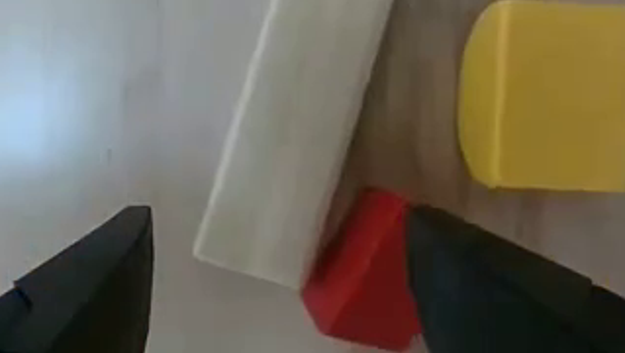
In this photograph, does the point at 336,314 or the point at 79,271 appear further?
the point at 336,314

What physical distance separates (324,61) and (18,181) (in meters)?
0.07

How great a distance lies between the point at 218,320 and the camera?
149 millimetres

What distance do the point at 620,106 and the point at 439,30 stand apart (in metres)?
0.04

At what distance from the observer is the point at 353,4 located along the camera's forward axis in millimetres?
133

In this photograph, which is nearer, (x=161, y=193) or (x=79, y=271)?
(x=79, y=271)

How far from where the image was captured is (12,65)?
13.4 centimetres

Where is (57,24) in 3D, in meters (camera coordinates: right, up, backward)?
(-0.058, 0.034, -0.135)

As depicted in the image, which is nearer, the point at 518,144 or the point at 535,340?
the point at 535,340

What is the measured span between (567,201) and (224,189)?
0.08 m

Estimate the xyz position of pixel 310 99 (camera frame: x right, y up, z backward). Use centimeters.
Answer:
(-0.1, 1.6, -13.3)

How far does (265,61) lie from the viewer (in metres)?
0.13

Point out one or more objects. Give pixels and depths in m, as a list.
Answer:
- small red block (359, 273): 0.132 m
- yellow block (551, 97): 0.136 m
- tan bar (296, 104): 0.133 m

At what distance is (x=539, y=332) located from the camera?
0.07 m

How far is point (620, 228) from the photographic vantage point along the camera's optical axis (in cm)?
16.5

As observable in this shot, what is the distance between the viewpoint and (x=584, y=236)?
16.4 centimetres

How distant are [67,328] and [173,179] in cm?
8.2

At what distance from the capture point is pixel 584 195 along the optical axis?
0.534 ft
